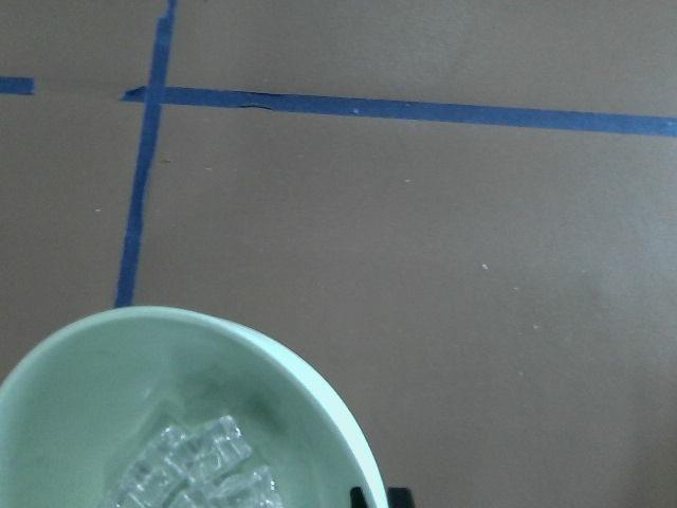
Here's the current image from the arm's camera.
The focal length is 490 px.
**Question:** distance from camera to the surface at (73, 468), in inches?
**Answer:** around 7.4 inches

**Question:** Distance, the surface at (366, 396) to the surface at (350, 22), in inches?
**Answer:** around 8.0 inches

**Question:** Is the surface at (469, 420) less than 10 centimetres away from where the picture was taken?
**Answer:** no

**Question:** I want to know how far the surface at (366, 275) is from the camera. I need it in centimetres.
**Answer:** around 25.9 centimetres

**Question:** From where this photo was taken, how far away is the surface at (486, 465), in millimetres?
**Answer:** around 245 millimetres

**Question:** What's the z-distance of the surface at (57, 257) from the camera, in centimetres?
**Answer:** around 27.0 centimetres

